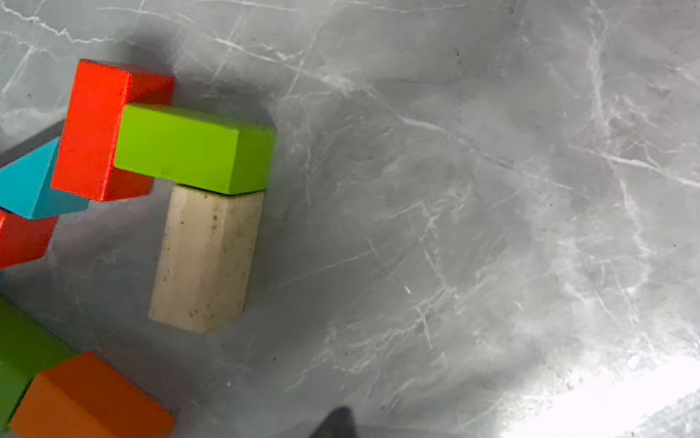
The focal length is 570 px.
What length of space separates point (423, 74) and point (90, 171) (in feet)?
0.546

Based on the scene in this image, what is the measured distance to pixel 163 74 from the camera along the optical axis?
33.9cm

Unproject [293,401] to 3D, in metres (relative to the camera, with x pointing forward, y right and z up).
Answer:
(0.330, -0.023, -0.084)

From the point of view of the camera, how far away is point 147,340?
361 mm

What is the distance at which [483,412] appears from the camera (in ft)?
0.945

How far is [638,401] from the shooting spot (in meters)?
0.256

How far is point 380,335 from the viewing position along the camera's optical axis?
0.305m

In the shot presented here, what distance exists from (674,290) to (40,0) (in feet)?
1.205

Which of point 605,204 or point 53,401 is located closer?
point 605,204

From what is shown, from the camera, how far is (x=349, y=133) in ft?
0.980

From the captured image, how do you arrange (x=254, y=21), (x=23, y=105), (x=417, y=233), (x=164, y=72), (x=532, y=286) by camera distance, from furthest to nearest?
(x=23, y=105) > (x=164, y=72) > (x=254, y=21) > (x=417, y=233) > (x=532, y=286)

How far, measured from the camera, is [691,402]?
0.807ft

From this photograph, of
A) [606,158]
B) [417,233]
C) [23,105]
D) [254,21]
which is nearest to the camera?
[606,158]

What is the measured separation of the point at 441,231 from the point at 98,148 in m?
0.170

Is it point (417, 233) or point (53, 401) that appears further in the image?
point (53, 401)

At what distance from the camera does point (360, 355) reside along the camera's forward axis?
311 millimetres

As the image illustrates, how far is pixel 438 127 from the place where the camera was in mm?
279

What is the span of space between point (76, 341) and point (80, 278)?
32 millimetres

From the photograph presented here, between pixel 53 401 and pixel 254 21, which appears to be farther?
pixel 53 401

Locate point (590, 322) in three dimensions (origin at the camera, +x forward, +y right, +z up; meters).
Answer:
(0.260, 0.113, -0.047)

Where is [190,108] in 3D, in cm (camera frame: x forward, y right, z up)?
(33.4, -7.9, 5.7)

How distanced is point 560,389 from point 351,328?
107 millimetres

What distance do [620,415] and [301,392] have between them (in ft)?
0.525
